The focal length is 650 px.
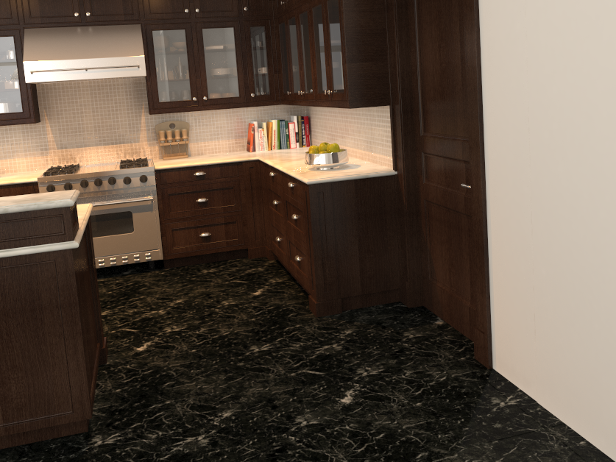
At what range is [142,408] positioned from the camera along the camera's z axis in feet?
10.9

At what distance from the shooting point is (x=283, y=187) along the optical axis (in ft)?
16.2

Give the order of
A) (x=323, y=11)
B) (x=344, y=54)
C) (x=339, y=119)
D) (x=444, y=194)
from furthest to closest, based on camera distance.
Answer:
(x=339, y=119) > (x=323, y=11) > (x=344, y=54) > (x=444, y=194)

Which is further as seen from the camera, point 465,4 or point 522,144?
point 465,4

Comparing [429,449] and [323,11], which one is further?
[323,11]

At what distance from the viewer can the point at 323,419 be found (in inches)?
120

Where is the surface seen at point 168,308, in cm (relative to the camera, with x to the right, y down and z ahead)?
(-99, 54, 473)

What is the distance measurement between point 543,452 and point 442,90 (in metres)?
1.99

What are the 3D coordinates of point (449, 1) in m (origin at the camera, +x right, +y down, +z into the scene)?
(0.78, -1.27, 3.46)

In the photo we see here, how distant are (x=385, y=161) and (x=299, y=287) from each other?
1195mm

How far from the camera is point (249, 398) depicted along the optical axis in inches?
131

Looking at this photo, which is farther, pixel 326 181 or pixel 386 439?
pixel 326 181

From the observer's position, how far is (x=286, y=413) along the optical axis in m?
3.14

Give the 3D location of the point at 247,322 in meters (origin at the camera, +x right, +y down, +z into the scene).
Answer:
(-0.39, 0.59, 4.34)

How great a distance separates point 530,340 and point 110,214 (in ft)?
12.2

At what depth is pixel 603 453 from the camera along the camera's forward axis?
262 centimetres

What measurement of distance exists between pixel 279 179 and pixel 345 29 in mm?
1426

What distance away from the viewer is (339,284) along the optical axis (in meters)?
4.34

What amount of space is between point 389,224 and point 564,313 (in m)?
1.75

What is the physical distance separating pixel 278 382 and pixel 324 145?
177 centimetres

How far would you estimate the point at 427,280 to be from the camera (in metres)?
4.26

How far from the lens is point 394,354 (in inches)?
145

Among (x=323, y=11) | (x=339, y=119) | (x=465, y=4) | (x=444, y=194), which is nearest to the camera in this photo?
(x=465, y=4)
